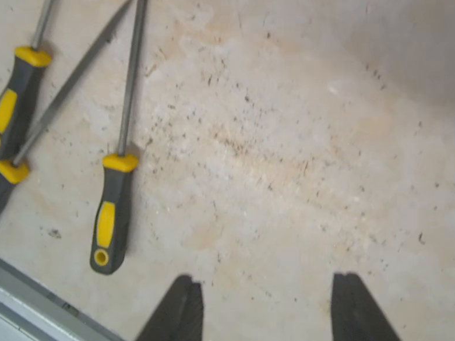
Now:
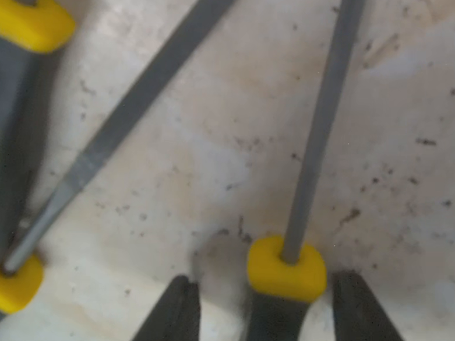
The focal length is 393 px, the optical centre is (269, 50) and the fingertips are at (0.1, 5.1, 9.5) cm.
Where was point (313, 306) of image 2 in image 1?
[129, 177]
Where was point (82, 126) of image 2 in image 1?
[50, 100]
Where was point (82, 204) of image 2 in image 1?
[47, 137]
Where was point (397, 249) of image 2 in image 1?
[169, 159]
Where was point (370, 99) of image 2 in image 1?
[149, 89]
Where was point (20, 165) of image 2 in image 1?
[25, 114]
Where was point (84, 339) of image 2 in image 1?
[41, 216]
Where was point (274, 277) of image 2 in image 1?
[114, 164]
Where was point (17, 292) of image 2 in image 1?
[17, 175]
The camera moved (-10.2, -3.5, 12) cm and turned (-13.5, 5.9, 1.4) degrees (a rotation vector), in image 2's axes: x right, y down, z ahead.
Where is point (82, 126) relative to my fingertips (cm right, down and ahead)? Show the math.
Same point in image 1: (50, 100)
Lens distortion: small
With the camera's turn undone = (50, 100) rotated by (13.5, -5.9, -1.4) degrees = (-5, 13)
Shift in y = 13 - 126 = -113 px
Pixels from centre = 13 - 50 = -37 px
Depth = (focal length * move down - pixels from centre * move ahead) / shift = (393 * (-3.5) - (-37) * 12) / (-113) = (-1375.5 - (-444)) / (-113) = -931.5 / (-113) = 8.2 cm
Right of the camera = (x - centre x) * depth / focal length = (82 - 269) * 8.2 / 393 = -3.9 cm
Down from the camera = (y - centre y) * depth / focal length = (126 - 50) * 8.2 / 393 = 1.6 cm
From the fingertips = (right, down, depth) - fingertips = (-3.9, 1.6, 8.2) - (0.1, 5.1, 9.5) = (-4.0, -3.5, -1.3) cm
Would closing now pinch that exact spot? no
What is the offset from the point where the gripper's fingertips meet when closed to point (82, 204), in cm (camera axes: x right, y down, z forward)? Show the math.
Same point in image 1: (47, 137)
Lens distortion: small
With the camera's turn undone = (47, 137) rotated by (13.5, -5.9, -1.4) degrees = (-2, 52)
Shift in y = 52 - 204 = -152 px
Pixels from centre = 52 - 50 = 2 px
Depth = (focal length * move down - pixels from centre * move ahead) / shift = (393 * (-3.5) - 2 * 12) / (-152) = (-1375.5 - 24) / (-152) = -1399.5 / (-152) = 9.2 cm
Right of the camera: about -4.4 cm
Down from the camera: about 3.4 cm
From the fingertips = (right, down, depth) - fingertips = (-4.4, 3.4, 9.2) - (0.1, 5.1, 9.5) = (-4.5, -1.7, -0.3) cm
Would closing now pinch that exact spot? maybe
